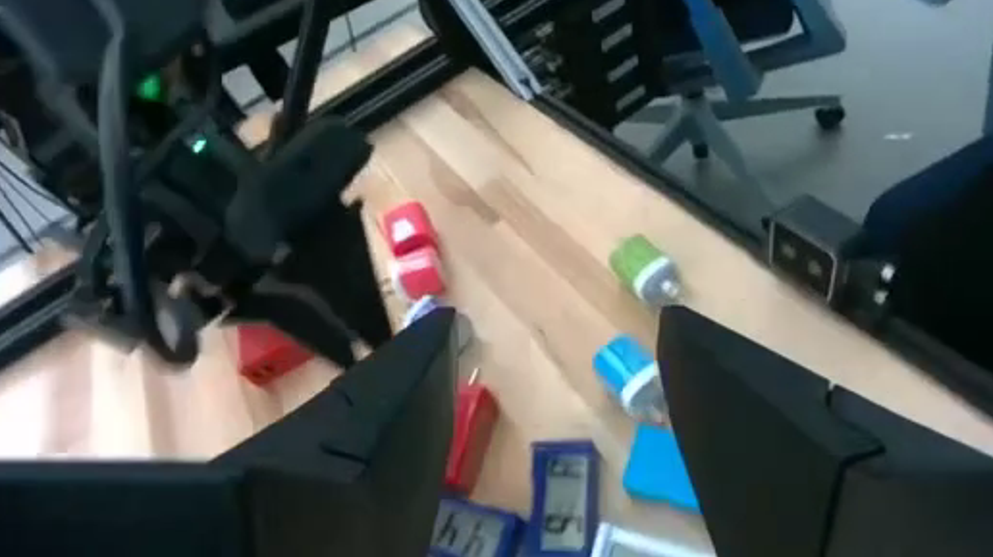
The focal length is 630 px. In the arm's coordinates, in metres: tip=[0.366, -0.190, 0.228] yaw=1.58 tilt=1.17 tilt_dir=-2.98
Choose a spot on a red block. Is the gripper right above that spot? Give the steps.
Red block: at (407, 222)
Going straight down, the gripper lands: below the image
Error right in the image ≈ -0.162 m
Error up in the image ≈ 0.277 m
Image right, in the arm's axes = (cos(yaw), sin(yaw)) = (cos(1.58), sin(1.58)) = (-0.009, 1.000)
Image up, in the arm's axes = (-sin(yaw), cos(yaw)) = (-1.000, -0.009)
Move = error right * image right + error up * image up = -0.162 * (-0.009, 1.000) + 0.277 * (-1.000, -0.009) = (-0.276, -0.164) m
New position = tip + move = (0.366, -0.190) + (-0.276, -0.164) = (0.090, -0.354) m
Distance to move = sqrt((-0.276)^2 + (-0.164)^2) = 0.321 m
Lined up (within 0.02 m)? 0.321 >= 0.02, so no
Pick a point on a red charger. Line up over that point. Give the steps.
Red charger: at (475, 399)
Going straight down, the gripper lands: below the image
Error right in the image ≈ -0.103 m
Error up in the image ≈ 0.119 m
Image right, in the arm's axes = (cos(yaw), sin(yaw)) = (cos(1.58), sin(1.58)) = (-0.009, 1.000)
Image up, in the arm's axes = (-sin(yaw), cos(yaw)) = (-1.000, -0.009)
Move = error right * image right + error up * image up = -0.103 * (-0.009, 1.000) + 0.119 * (-1.000, -0.009) = (-0.118, -0.104) m
New position = tip + move = (0.366, -0.190) + (-0.118, -0.104) = (0.248, -0.294) m
Distance to move = sqrt((-0.118)^2 + (-0.104)^2) = 0.157 m
Lined up already (within 0.02 m)? 0.157 >= 0.02, so no
